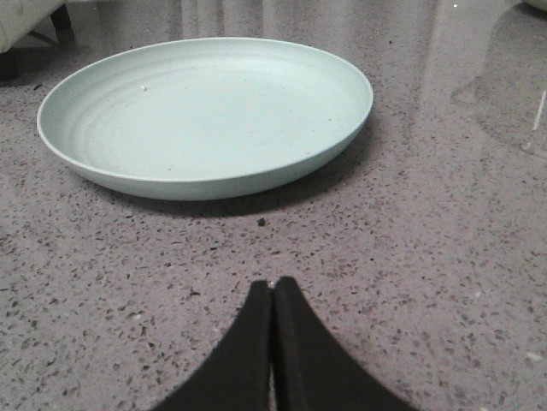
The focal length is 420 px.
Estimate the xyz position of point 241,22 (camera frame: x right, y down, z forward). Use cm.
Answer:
(-3.4, -20.0, 49.0)

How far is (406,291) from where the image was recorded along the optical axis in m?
0.171

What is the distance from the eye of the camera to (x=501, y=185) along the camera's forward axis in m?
0.228

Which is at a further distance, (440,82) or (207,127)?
(440,82)

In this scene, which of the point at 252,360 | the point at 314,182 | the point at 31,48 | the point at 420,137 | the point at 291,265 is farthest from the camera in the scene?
the point at 31,48

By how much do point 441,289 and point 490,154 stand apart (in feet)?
0.389

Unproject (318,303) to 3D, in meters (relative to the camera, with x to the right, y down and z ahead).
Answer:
(0.019, 0.043, 0.167)

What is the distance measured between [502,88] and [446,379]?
0.264m

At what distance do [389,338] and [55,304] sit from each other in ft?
0.425

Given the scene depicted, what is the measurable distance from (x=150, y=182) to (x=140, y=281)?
0.142 ft

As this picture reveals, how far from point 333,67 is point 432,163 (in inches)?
4.16

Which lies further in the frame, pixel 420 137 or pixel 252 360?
pixel 420 137

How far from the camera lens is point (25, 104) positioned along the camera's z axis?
1.051ft

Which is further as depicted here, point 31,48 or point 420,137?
point 31,48

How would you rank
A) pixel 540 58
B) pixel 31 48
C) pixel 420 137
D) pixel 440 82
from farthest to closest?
pixel 31 48, pixel 540 58, pixel 440 82, pixel 420 137

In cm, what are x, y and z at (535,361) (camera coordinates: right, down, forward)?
(9.1, 5.7, 14.6)

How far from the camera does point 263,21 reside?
0.493 meters

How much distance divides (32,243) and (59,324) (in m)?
0.054

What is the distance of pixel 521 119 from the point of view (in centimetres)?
28.7

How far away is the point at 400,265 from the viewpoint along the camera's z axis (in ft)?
0.600

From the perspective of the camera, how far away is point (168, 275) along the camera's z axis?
18.0cm

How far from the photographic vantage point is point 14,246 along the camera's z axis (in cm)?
19.5

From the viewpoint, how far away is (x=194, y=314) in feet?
0.537
